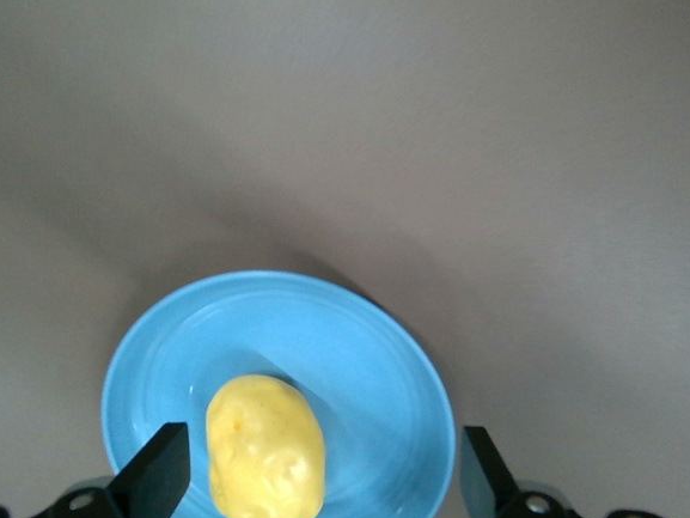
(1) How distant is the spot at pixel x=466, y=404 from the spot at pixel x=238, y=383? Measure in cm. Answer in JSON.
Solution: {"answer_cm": 12.9}
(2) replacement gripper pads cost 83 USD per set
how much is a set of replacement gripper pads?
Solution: A set of replacement gripper pads costs 83 USD.
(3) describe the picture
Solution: A glossy yellow potato-shaped item sits on a round blue plate on a plain grey-beige surface, with black gripper fingers reaching in at the bottom.
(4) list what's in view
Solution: A blue plate, a lumpy yellow potato-like object, two black gripper fingers and a plain greyish surface.
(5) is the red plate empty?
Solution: No, the plate is blue and has a yellow object on it.
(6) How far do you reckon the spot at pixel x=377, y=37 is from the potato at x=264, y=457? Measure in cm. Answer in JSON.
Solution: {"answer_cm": 21.2}
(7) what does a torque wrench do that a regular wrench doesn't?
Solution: It lets you tighten a fastener to a specific torque.
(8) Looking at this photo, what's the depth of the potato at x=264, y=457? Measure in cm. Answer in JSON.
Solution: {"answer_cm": 22.3}
